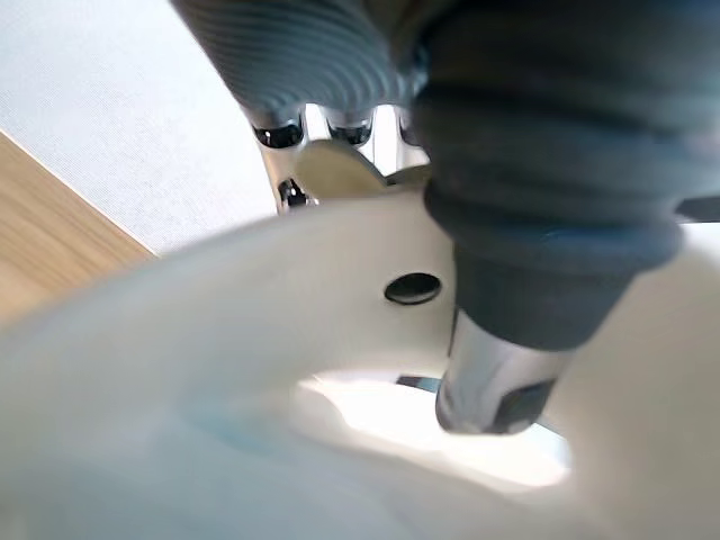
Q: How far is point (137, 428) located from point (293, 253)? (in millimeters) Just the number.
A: 68
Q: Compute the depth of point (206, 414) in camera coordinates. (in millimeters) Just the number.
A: 105
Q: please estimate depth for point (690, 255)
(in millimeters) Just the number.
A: 69
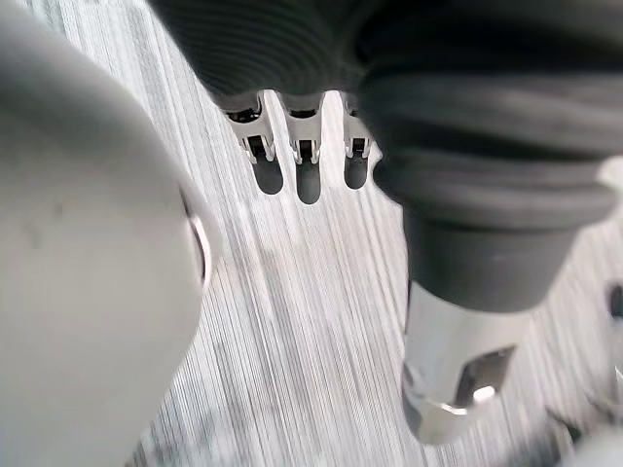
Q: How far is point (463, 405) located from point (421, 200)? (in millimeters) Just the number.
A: 58
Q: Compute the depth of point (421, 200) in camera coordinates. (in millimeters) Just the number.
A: 55
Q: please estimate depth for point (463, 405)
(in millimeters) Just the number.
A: 76
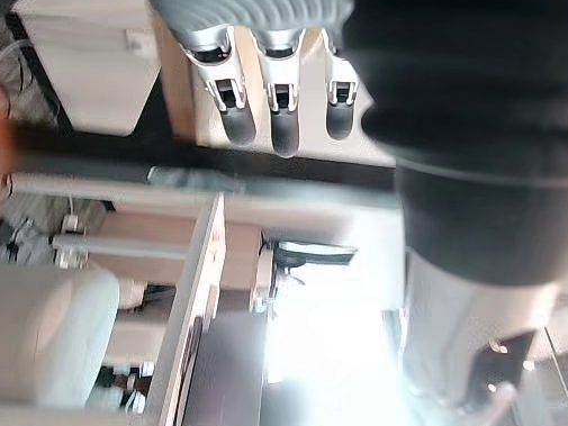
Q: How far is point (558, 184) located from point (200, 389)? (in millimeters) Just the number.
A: 1038
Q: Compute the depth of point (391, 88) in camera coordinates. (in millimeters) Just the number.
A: 59
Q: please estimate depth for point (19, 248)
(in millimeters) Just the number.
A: 1286
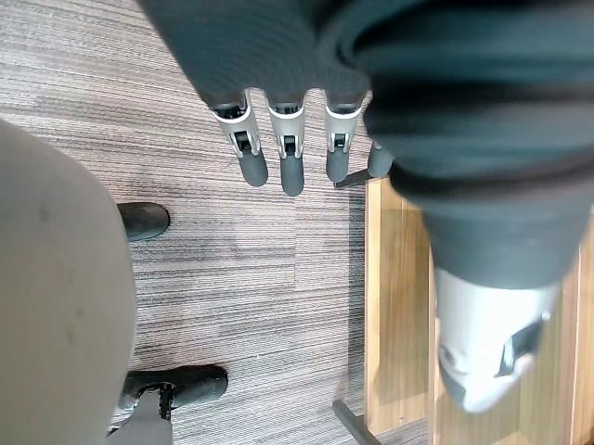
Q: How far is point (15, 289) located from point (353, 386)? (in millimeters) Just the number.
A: 698
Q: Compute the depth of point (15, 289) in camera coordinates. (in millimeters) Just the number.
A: 113
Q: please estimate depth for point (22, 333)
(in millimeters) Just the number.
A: 114
